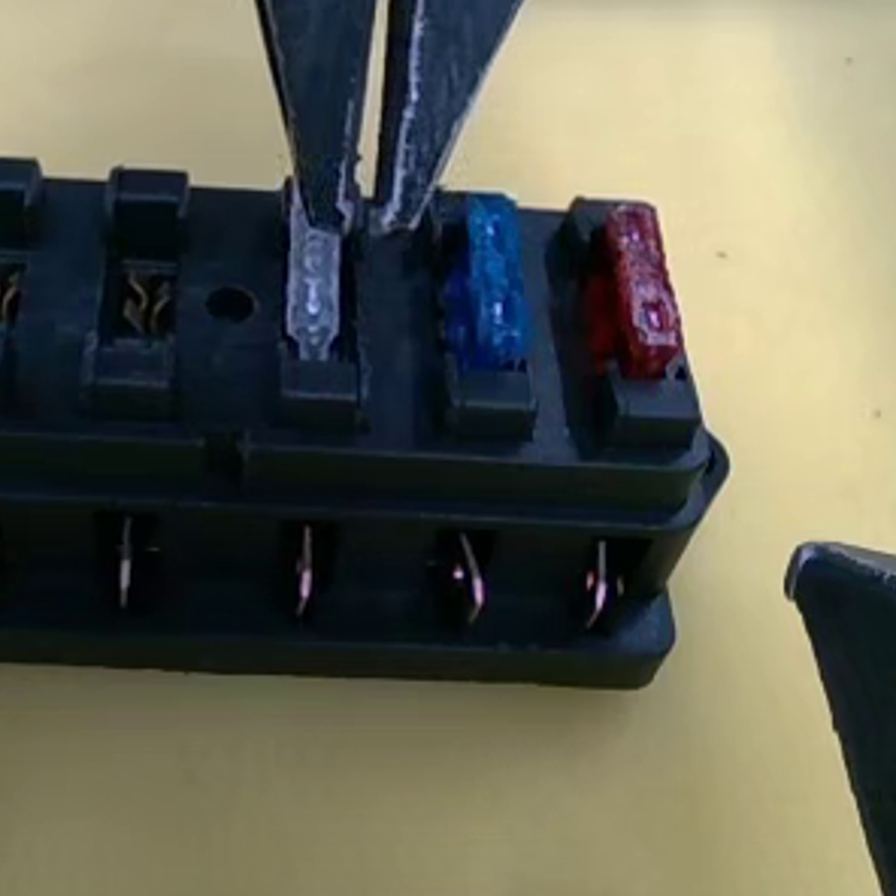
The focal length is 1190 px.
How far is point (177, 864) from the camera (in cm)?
11.2
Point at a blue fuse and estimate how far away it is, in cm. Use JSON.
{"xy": [488, 313], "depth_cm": 11.2}
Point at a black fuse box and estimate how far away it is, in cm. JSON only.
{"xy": [16, 355], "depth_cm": 11.3}
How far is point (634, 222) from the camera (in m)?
0.12
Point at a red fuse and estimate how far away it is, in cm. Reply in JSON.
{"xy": [634, 328], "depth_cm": 11.2}
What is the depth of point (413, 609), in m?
0.12
